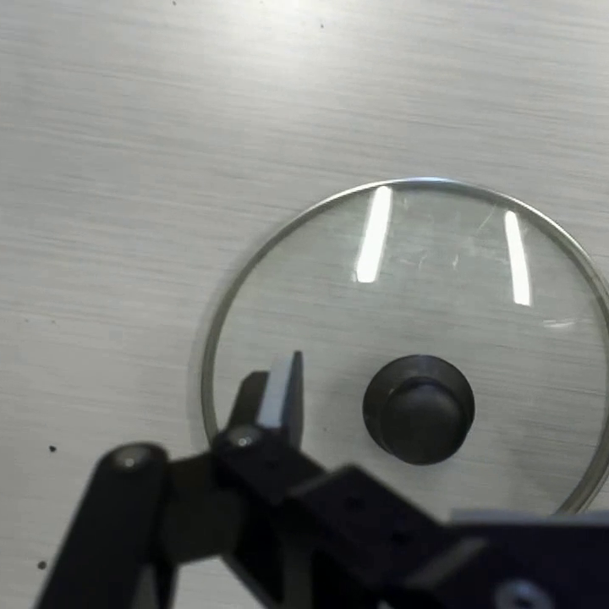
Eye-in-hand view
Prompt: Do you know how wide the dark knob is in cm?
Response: 5.6 cm.

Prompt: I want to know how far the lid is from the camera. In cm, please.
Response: 35.8 cm.

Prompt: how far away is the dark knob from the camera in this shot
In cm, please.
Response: 30.9 cm.

